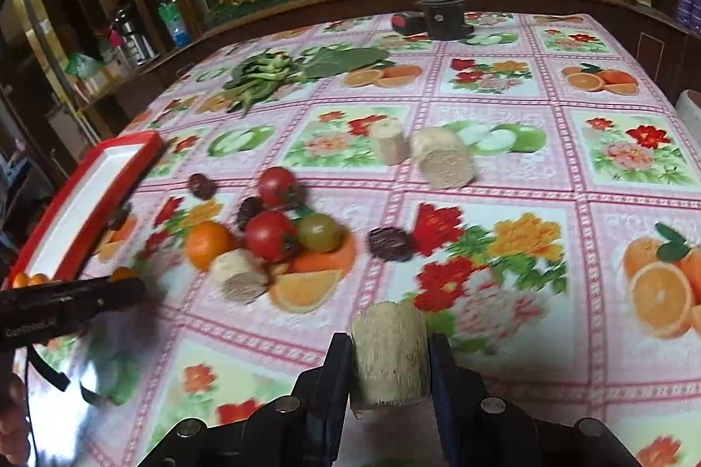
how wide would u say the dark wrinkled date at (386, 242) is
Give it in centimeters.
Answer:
2.5 centimeters
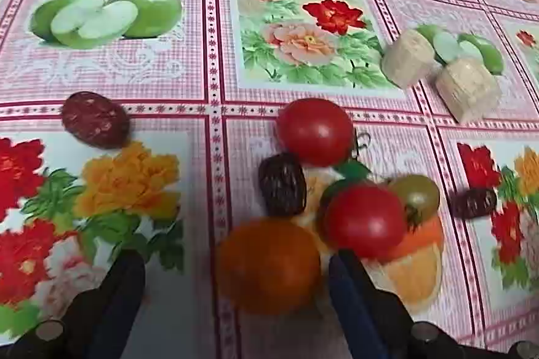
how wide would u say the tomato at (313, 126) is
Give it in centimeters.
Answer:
3.1 centimeters
